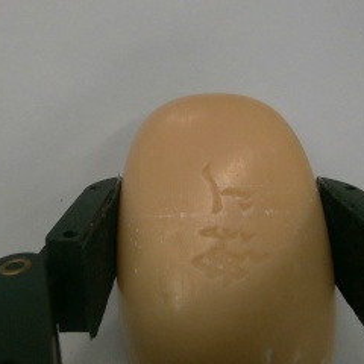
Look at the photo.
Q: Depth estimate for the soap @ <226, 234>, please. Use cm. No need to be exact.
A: ~8 cm
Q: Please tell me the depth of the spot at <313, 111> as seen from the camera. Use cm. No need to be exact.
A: ~14 cm
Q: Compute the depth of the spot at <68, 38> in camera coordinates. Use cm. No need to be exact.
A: ~16 cm
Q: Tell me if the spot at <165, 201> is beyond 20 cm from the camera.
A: no
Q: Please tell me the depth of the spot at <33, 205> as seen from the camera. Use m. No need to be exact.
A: ~0.12 m
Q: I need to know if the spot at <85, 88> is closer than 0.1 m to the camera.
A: no
